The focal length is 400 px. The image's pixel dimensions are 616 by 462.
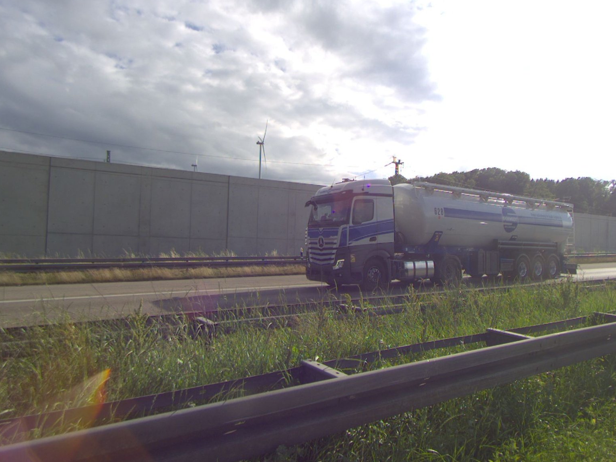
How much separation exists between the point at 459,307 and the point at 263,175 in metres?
22.6

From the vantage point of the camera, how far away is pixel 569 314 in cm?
484

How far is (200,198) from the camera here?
2483cm

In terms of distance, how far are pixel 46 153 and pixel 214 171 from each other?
9.12 m

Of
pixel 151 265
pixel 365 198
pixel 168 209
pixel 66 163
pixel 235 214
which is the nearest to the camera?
pixel 365 198

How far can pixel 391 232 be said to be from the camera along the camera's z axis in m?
13.9

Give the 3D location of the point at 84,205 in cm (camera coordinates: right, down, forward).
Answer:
(-1221, -136, 2128)

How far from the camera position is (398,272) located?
46.3ft

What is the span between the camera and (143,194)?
75.2ft

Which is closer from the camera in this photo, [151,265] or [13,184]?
[151,265]

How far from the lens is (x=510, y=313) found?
18.6 ft

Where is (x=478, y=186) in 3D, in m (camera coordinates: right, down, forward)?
(7.15, -1.77, 16.93)

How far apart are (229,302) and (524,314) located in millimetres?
6488

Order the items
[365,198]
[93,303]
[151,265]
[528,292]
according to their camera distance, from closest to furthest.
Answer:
1. [528,292]
2. [93,303]
3. [365,198]
4. [151,265]

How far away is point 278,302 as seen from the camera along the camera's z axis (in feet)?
32.6

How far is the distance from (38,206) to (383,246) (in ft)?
58.6

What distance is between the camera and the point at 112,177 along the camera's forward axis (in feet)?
72.3

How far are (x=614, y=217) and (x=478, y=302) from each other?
66620 millimetres

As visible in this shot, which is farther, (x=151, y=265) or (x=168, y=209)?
(x=168, y=209)

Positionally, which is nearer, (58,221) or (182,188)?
(58,221)

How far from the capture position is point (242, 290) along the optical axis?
12.1 metres

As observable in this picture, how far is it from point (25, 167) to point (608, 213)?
67.3 metres

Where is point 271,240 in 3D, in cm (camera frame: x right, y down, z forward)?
(-256, 63, 2751)
